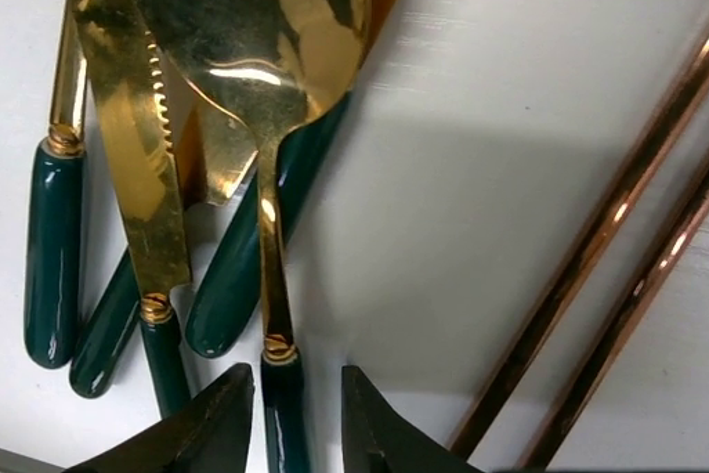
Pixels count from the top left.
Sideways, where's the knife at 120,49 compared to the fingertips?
3.0cm to the left

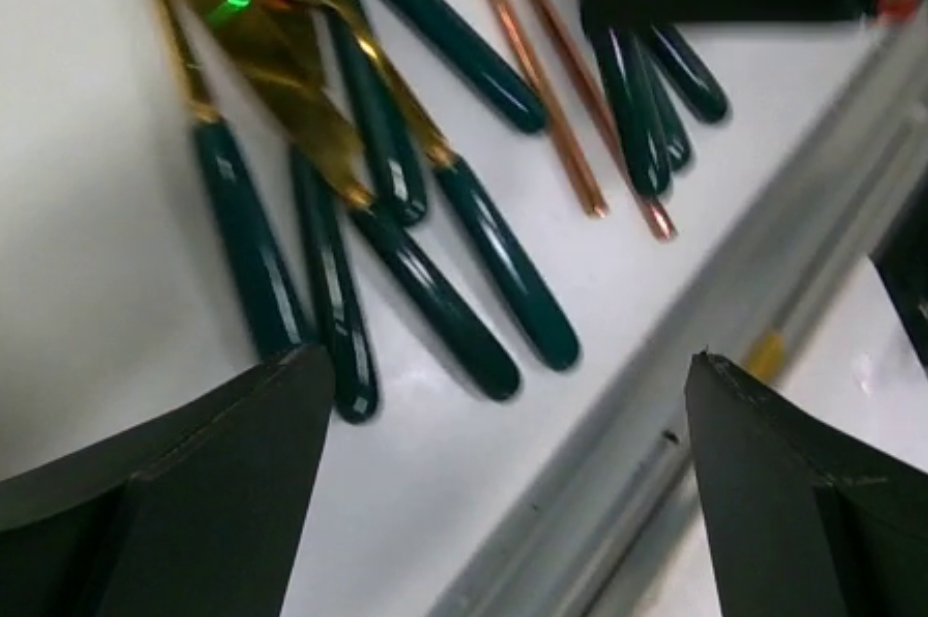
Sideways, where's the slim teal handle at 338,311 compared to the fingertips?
4.8cm to the left

